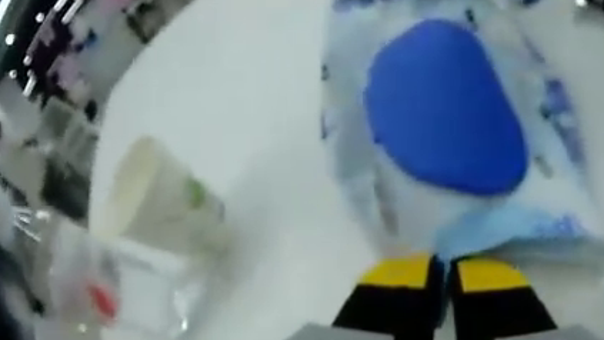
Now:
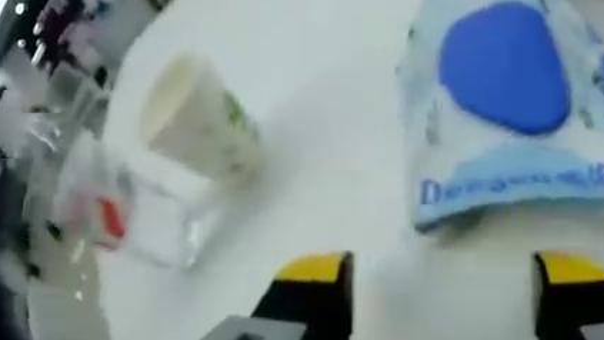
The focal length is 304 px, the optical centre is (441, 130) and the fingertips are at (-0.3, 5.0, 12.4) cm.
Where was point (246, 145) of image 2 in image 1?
[212, 226]
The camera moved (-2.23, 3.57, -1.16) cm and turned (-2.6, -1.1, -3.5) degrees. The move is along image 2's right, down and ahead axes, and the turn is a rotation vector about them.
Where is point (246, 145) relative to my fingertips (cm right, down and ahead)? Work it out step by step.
In image 1: (212, 226)
Lens distortion: too large to triangulate
Depth by eye ~ 16.1 cm
Right of the camera ~ -12.1 cm
Down from the camera ~ 0.9 cm
From the fingertips = (right, down, depth) - fingertips = (-12.1, 0.9, 16.1) - (-0.3, 5.0, 12.4) = (-11.8, -4.1, 3.7) cm
Is that point where the fingertips would close? no
